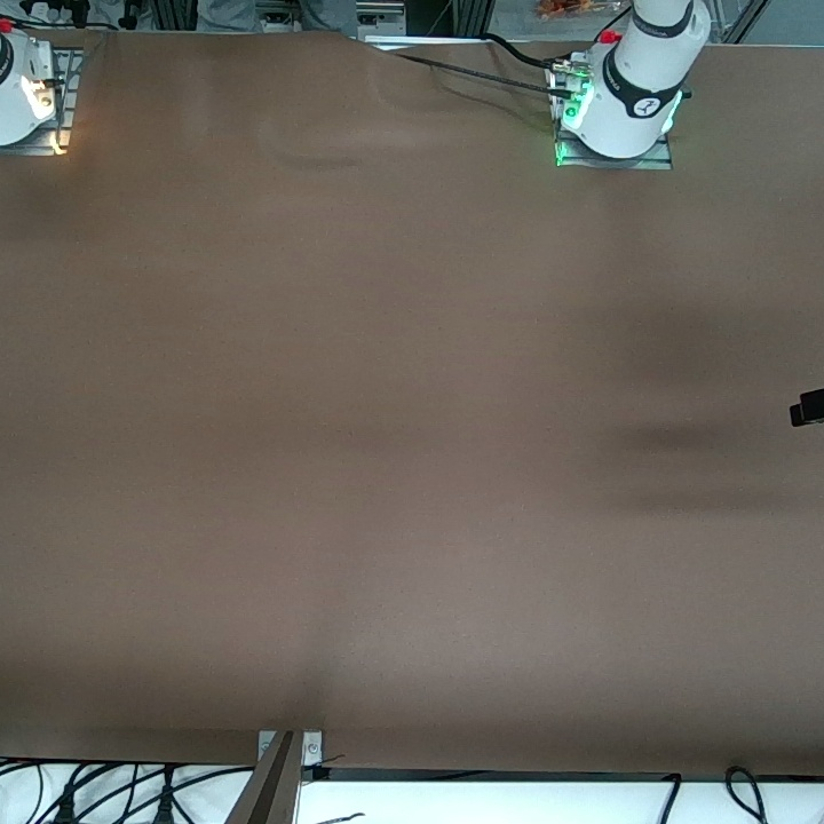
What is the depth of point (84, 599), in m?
1.020
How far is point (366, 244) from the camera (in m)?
1.194
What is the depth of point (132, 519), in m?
1.055
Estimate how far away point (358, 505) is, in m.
1.062
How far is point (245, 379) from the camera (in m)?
1.123
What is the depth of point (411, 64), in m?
1.271
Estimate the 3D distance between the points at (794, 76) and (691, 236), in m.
0.401
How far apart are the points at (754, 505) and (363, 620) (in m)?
0.583
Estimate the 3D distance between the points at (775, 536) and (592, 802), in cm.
44.9
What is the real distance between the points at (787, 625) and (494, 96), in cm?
93.2
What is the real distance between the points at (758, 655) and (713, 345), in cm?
45.2
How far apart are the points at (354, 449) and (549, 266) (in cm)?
43.7
